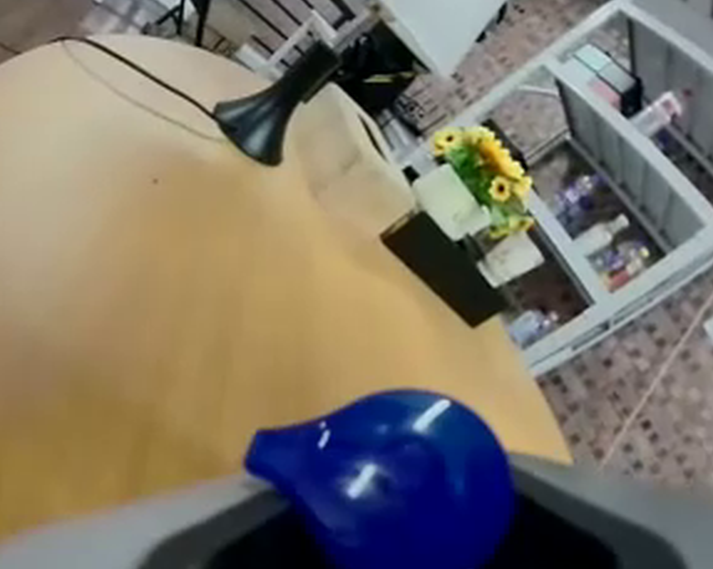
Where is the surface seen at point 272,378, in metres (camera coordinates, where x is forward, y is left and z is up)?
(0.232, 0.053, -0.059)

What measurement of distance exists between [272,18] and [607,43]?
250.0 cm

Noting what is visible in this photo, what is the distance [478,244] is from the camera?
26.19 inches

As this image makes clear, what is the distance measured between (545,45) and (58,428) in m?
2.589

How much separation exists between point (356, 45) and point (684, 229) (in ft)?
4.894

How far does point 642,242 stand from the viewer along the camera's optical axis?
136.0 cm

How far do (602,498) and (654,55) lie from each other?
6.036 feet

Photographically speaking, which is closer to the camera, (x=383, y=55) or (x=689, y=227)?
(x=689, y=227)

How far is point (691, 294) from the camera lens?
121.9cm

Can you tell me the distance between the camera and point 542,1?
6.247 feet

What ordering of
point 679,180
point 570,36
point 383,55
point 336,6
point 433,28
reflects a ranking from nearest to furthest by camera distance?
point 433,28, point 679,180, point 570,36, point 383,55, point 336,6

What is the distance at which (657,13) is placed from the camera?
4.762 ft

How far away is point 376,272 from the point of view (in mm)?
460

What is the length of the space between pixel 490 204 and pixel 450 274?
0.126m

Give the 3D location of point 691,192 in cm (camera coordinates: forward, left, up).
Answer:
(83.4, -97.7, 26.5)

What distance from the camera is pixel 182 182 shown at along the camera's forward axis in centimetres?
27.1

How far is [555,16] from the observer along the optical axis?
1.831 m

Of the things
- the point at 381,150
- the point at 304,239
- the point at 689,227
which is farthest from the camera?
the point at 689,227

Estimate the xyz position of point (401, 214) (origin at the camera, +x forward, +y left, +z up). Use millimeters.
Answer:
(500, -60, 95)

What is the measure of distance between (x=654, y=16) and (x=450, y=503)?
2688 millimetres

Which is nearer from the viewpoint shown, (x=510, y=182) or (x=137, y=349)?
(x=137, y=349)

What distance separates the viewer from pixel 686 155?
4.245ft

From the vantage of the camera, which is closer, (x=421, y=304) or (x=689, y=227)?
(x=421, y=304)
